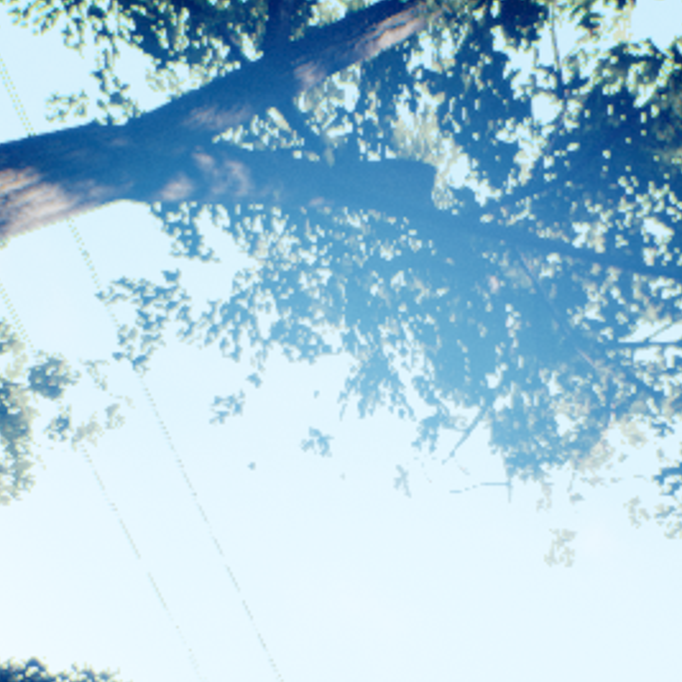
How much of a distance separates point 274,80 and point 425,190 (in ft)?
12.2

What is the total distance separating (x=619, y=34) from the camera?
40.2 ft

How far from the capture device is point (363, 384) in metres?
13.6

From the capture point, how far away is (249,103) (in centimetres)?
581

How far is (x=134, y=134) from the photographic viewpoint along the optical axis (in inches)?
215

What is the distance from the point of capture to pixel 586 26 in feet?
30.3

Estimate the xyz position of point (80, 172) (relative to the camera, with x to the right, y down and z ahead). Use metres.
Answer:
(-1.48, -0.89, 5.10)

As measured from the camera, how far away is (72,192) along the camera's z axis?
200 inches

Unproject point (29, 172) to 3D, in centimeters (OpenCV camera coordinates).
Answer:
(-168, -85, 487)

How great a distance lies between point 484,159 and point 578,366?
269cm

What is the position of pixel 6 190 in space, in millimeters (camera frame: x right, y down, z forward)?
(-1764, -733, 4735)

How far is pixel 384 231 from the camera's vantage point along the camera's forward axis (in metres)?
13.1

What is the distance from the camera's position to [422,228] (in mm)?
9328

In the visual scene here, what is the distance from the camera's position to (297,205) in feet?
23.4

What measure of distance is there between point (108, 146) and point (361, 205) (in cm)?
248
